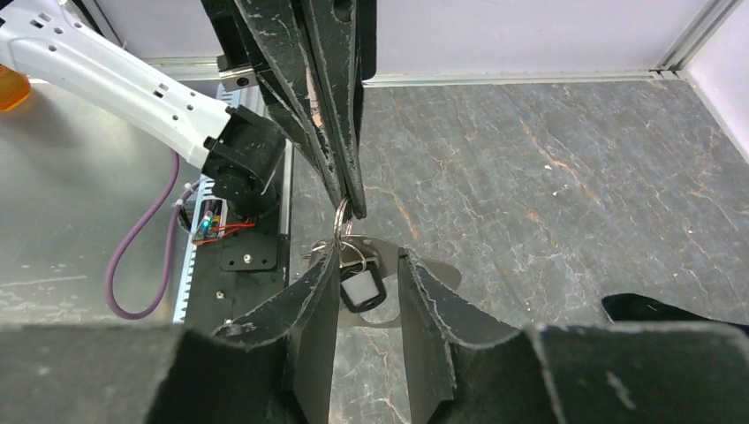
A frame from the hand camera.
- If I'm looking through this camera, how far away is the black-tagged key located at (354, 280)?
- Approximately 16.5 centimeters.
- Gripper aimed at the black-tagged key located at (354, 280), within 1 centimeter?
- No
